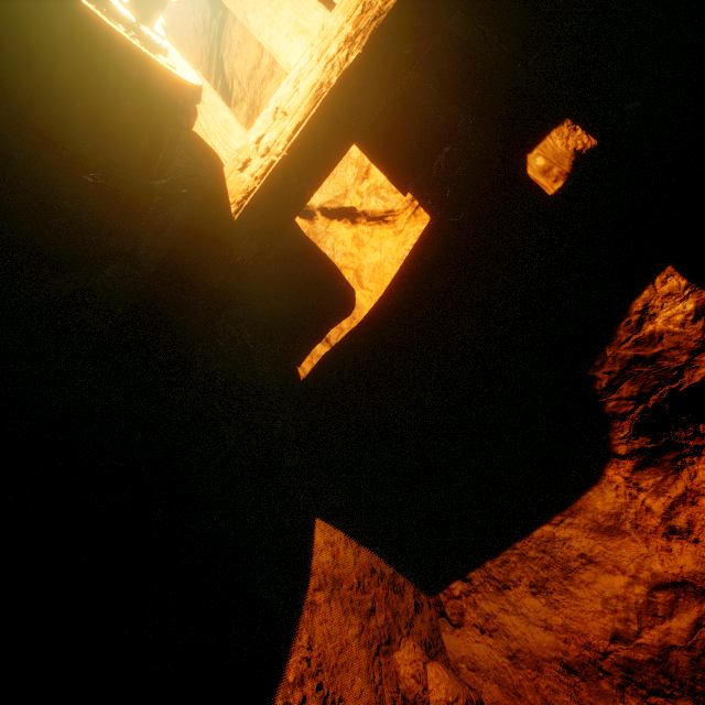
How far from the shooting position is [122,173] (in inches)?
41.7

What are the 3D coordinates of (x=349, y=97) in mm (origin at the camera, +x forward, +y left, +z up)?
(1083, 8, 783)

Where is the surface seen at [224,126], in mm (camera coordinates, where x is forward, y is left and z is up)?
(1569, 571, 1008)

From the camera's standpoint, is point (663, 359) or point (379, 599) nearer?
point (663, 359)

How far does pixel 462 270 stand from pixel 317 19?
44.2 inches

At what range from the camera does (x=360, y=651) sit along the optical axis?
1.46 m

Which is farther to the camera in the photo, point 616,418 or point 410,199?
point 410,199

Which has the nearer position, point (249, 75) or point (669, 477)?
point (669, 477)

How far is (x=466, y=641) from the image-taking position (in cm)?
174

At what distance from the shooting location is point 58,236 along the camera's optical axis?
42.7 inches

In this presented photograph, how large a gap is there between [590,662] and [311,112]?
89.2 inches

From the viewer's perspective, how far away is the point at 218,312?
1484 millimetres

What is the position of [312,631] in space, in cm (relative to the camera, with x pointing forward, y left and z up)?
(137, 16, -108)

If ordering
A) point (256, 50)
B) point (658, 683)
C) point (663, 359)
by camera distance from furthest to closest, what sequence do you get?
point (256, 50) > point (658, 683) > point (663, 359)

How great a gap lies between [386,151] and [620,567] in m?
1.85

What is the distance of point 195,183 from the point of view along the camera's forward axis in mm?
1673

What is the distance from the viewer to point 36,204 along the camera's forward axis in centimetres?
99

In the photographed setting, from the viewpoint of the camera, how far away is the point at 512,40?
106cm

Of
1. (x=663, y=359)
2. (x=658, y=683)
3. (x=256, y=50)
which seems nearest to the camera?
(x=663, y=359)

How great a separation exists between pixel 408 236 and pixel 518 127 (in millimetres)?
722

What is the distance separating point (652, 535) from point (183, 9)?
4127 mm

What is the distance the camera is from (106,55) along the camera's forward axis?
2.85 feet

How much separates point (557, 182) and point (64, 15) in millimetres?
1296
